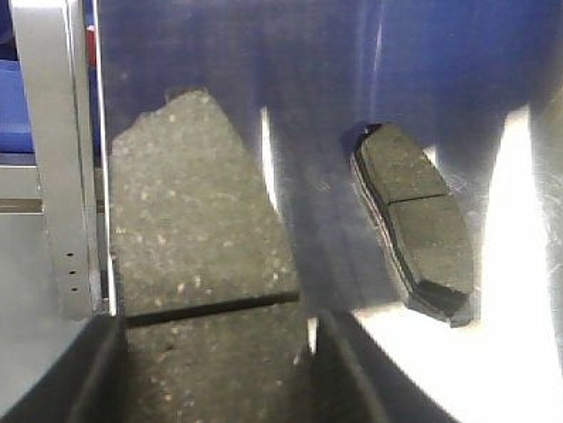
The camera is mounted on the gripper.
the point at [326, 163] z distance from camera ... 36.2 centimeters
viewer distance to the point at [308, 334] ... 12.5 centimeters
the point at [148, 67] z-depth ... 37.8 centimeters
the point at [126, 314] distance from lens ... 12.4 centimeters
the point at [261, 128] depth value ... 36.7 centimeters
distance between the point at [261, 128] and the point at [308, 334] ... 25.1 centimeters
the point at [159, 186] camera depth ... 13.6 centimeters
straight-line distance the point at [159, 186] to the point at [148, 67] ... 25.8 centimeters
